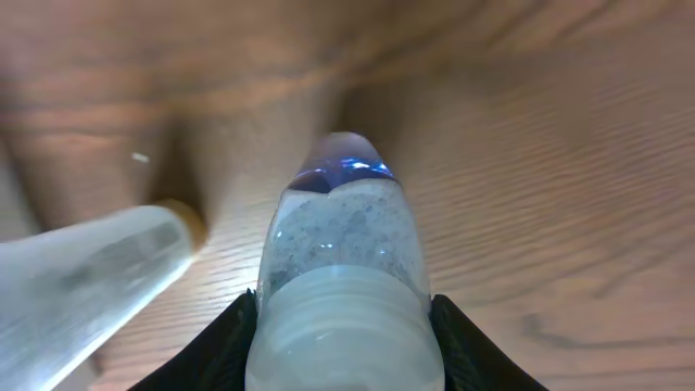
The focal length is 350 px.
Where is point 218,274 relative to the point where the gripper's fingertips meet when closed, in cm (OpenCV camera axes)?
(-8.8, 2.1, 15.1)

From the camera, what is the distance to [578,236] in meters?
0.240

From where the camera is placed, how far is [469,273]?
245 mm

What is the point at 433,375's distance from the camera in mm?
73

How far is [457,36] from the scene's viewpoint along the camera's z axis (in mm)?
221

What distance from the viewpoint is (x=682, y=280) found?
0.803ft

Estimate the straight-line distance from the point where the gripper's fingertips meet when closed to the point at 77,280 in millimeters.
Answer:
114

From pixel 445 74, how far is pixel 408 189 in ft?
0.254

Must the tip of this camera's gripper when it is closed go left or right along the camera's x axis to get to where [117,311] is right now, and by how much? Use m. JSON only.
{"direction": "left", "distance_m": 0.100}

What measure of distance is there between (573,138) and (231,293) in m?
0.255

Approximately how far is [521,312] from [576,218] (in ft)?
0.246

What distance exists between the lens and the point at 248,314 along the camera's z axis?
0.089 metres

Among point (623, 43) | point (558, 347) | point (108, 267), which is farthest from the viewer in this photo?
point (558, 347)

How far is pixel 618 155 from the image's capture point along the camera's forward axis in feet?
0.761

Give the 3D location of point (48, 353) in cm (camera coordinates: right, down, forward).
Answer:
(-10.2, 5.5, 12.1)

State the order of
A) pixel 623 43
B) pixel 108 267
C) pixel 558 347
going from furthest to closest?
pixel 558 347
pixel 623 43
pixel 108 267

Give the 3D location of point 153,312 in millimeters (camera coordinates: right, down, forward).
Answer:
(-137, 85, 251)

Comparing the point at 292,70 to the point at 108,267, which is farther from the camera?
the point at 292,70

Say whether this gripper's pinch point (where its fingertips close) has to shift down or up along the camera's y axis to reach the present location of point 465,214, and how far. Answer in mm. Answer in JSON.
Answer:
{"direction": "up", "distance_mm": 21}

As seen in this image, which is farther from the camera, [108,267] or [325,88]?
[325,88]

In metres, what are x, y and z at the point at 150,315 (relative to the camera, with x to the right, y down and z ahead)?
(-0.139, 0.087, 0.251)

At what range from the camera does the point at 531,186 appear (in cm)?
23.5

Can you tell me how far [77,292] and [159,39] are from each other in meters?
0.162

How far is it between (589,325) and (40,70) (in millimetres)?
411

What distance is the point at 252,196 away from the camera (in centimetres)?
23.7

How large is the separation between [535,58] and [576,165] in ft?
0.249
